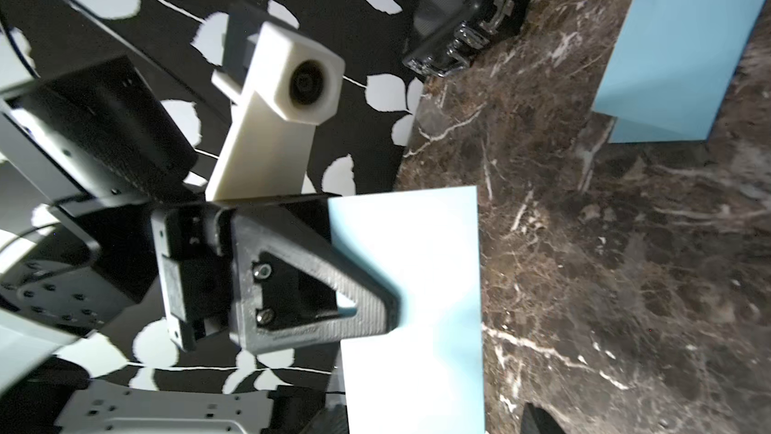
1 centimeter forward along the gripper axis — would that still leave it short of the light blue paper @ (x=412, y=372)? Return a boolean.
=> True
